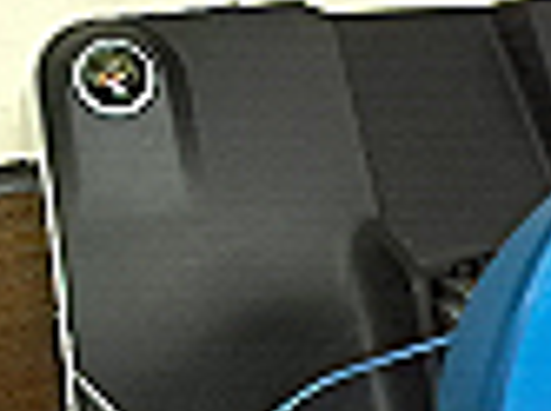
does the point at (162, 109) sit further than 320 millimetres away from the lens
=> yes
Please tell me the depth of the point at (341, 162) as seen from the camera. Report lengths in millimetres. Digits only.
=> 451
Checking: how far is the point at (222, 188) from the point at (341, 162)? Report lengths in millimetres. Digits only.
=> 91
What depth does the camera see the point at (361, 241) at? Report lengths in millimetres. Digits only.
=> 434
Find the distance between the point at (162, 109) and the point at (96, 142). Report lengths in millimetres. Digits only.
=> 51
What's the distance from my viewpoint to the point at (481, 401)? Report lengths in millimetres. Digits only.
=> 126
